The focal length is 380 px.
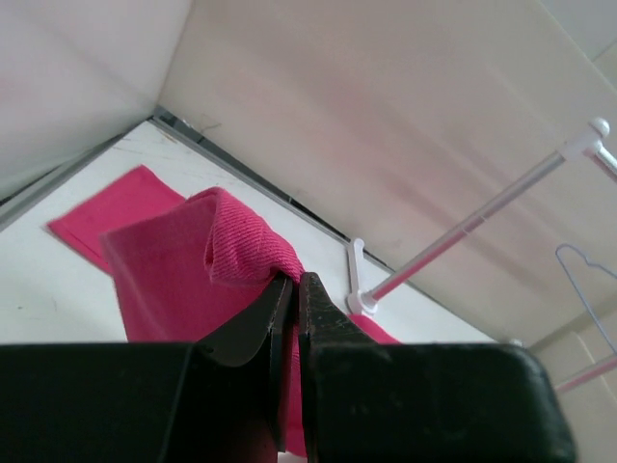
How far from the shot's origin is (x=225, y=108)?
2.495 ft

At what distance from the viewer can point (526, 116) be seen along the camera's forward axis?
2.315ft

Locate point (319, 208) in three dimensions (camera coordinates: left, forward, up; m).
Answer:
(-0.019, 0.880, 0.065)

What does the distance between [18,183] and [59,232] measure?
129mm

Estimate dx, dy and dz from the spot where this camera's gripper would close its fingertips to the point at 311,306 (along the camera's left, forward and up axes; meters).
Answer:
(-0.006, -0.047, -0.003)

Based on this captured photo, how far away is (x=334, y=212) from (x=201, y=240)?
0.733 m

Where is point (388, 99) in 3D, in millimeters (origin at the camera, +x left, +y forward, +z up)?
(-148, 715, 260)

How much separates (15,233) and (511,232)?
0.912 metres

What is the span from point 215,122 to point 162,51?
6.40 inches

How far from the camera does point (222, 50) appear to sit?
0.692 metres

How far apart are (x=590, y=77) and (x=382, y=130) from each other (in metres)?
0.368

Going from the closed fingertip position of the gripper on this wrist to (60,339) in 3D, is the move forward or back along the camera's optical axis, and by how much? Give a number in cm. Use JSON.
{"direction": "forward", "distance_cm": 24.6}

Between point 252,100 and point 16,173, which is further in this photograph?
point 252,100

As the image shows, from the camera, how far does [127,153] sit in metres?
0.640

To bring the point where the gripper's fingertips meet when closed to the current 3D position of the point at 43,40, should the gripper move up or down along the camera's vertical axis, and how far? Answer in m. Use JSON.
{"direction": "up", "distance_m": 0.223}

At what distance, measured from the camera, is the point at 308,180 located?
0.840 metres

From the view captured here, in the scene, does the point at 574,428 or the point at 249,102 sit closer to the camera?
the point at 249,102

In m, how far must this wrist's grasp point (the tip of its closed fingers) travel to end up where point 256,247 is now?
0.022

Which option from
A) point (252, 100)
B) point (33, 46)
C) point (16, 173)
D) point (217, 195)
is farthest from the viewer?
point (252, 100)

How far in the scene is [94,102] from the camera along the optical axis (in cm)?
56.5

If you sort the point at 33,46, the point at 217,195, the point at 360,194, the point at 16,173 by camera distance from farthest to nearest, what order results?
1. the point at 360,194
2. the point at 16,173
3. the point at 33,46
4. the point at 217,195

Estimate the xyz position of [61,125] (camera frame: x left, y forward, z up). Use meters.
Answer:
(0.349, 0.521, 0.155)

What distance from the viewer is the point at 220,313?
0.536 ft

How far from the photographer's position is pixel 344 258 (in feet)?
2.722

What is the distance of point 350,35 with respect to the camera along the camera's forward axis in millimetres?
655

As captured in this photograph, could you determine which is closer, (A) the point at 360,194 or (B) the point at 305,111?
(B) the point at 305,111

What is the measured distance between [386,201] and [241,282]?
0.737 metres
